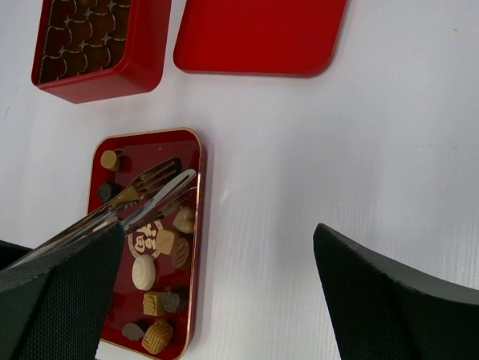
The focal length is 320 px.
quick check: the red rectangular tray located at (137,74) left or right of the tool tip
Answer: left
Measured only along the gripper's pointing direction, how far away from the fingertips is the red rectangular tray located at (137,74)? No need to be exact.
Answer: 25 centimetres
